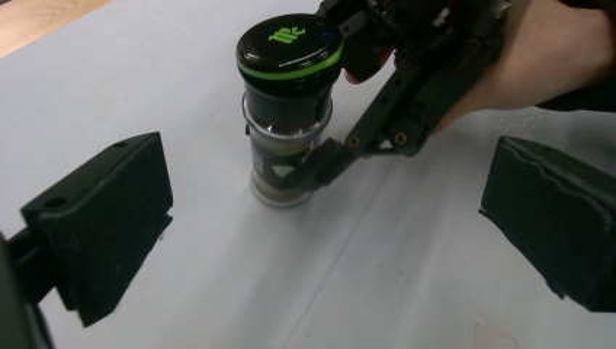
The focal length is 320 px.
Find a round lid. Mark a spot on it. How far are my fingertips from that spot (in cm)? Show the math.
Where the fingertips would meet: at (322, 161), depth ≈ 10.8 cm
Round lid: at (289, 47), depth ≈ 11.5 cm
Ahead = object depth - fingertip depth = 11.5 - 10.8 = 0.7 cm
Right of the fingertips ≈ -1.1 cm
Down from the fingertips ≈ -4.2 cm
Straight-line distance = sqrt(ahead^2 + right^2 + down^2) = sqrt(0.7^2 + (-1.1)^2 + (-4.2)^2) = 4.4 cm
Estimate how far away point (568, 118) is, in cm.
27.3
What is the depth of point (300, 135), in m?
0.140
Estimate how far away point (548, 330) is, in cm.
18.1
